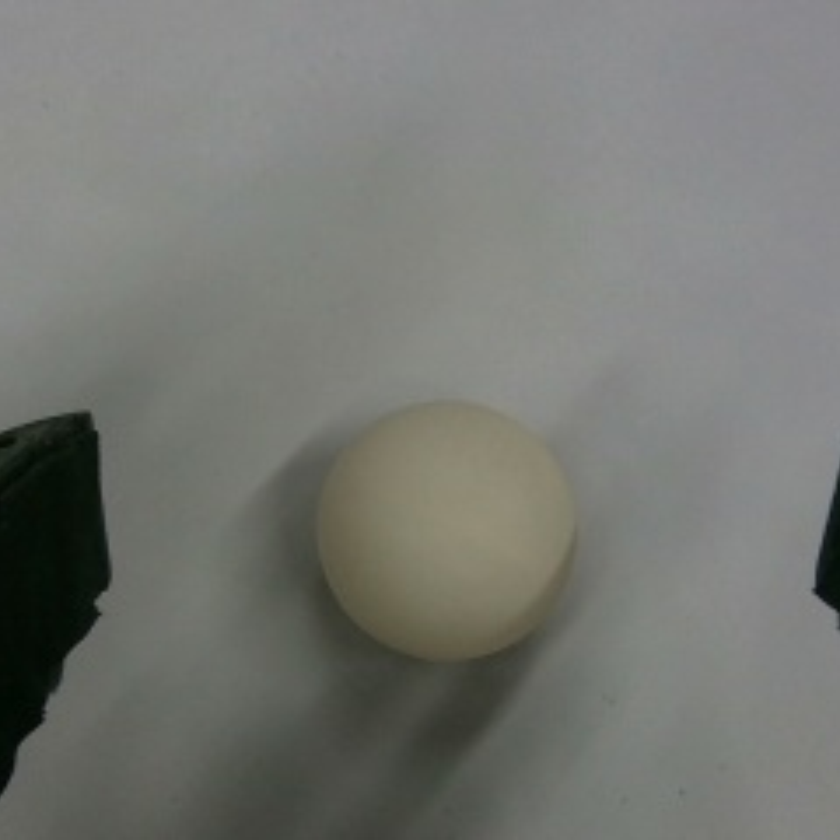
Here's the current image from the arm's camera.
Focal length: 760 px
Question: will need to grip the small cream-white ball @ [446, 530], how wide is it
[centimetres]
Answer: About 3.8 centimetres

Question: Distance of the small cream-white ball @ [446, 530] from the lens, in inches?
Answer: About 4.0 inches

